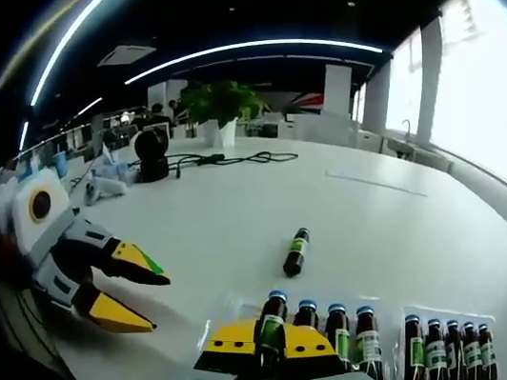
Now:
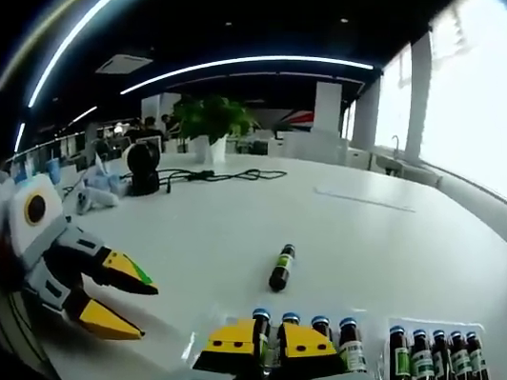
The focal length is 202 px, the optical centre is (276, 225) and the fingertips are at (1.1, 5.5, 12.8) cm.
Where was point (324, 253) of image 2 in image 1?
[338, 237]
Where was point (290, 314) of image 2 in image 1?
[306, 302]
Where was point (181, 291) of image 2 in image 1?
[194, 278]
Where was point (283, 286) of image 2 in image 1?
[298, 271]
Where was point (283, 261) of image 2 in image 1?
[297, 245]
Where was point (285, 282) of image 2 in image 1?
[300, 267]
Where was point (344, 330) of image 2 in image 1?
[361, 318]
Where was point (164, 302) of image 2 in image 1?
[177, 290]
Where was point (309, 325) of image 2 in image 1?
[325, 313]
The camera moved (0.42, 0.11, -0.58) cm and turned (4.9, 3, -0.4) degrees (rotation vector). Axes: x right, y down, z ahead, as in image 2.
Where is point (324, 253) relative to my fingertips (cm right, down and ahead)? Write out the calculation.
In image 1: (338, 237)
Lens distortion: small
Without the rotation = (338, 237) rotated by (-4.9, -3, 0.4) degrees = (327, 255)
Shift in x = 327 - 324 = 3 px, too small to triangulate
Depth ≈ 26.8 cm
Right of the camera ≈ 6.6 cm
Down from the camera ≈ 3.9 cm
From the fingertips = (right, down, depth) - fingertips = (6.6, 3.9, 26.8) - (1.1, 5.5, 12.8) = (5.5, -1.6, 14.0) cm
If I closed now, would that point be between the fingertips? no
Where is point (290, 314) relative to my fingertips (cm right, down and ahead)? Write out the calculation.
In image 1: (306, 302)
Lens distortion: small
Without the rotation = (306, 302) rotated by (-4.9, -3, 0.4) degrees = (296, 322)
Shift in y = 322 - 314 = 8 px, too small to triangulate
Depth ≈ 14.8 cm
Right of the camera ≈ 1.1 cm
Down from the camera ≈ 7.1 cm
From the fingertips = (right, down, depth) - fingertips = (1.1, 7.1, 14.8) - (1.1, 5.5, 12.8) = (0.0, 1.6, 2.0) cm
If I closed now, would that point be between the fingertips? no
